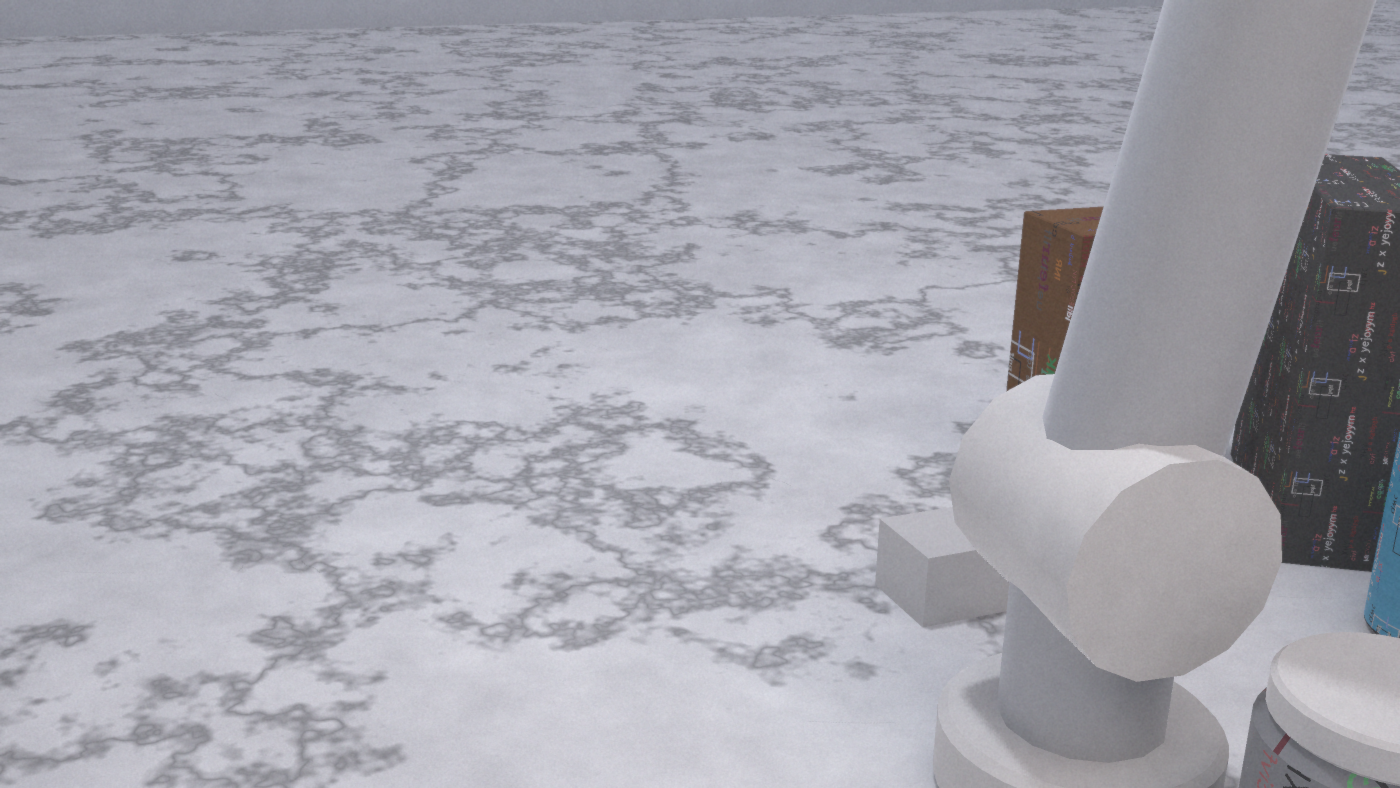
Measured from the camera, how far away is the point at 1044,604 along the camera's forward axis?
0.544 meters

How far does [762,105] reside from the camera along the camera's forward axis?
7.775 feet

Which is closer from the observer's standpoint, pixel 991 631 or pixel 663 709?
pixel 663 709

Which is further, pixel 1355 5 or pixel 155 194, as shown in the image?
pixel 155 194

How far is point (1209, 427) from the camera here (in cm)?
53.2

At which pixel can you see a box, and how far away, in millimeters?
(1331, 371), 782 millimeters

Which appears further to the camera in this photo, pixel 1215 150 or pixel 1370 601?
pixel 1370 601

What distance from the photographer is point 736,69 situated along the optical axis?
278.5 centimetres

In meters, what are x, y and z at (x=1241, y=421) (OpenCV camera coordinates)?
(0.353, 0.018, 0.947)

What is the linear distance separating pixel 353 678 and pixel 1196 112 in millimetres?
448

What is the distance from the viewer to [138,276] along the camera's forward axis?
1333mm

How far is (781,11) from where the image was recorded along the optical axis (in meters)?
3.796

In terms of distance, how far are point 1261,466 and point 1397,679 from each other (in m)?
0.393

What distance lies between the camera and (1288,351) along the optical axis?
828 mm

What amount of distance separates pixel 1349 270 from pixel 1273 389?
11.4 centimetres

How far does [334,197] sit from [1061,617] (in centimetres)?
129.2

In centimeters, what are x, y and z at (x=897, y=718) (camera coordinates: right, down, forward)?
(9.0, 14.8, 66.4)

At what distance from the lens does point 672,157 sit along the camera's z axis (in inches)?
76.02
